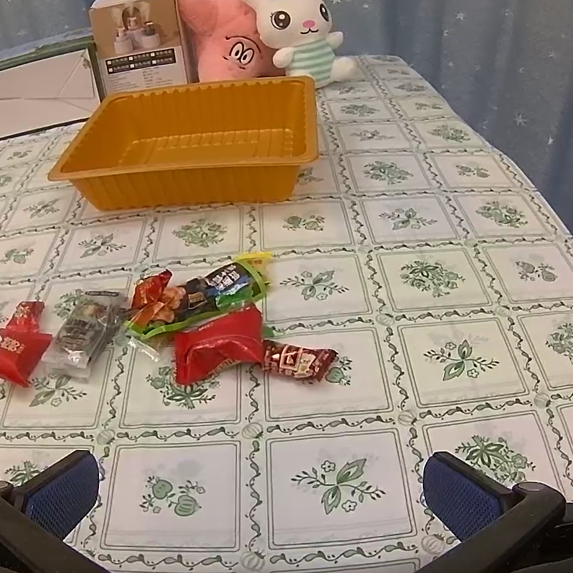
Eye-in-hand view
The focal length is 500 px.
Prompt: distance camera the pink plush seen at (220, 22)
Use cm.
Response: About 64 centimetres from the camera.

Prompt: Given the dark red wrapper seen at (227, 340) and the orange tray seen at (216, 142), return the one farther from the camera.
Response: I'd go with the orange tray.

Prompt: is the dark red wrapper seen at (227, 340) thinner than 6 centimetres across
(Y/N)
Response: Y

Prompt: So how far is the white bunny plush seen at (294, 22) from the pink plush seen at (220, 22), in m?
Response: My estimate is 0.12 metres.

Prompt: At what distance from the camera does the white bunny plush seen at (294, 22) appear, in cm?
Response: Depth: 60 centimetres.

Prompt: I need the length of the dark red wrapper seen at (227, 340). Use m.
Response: I make the dark red wrapper seen at (227, 340) about 0.06 metres.

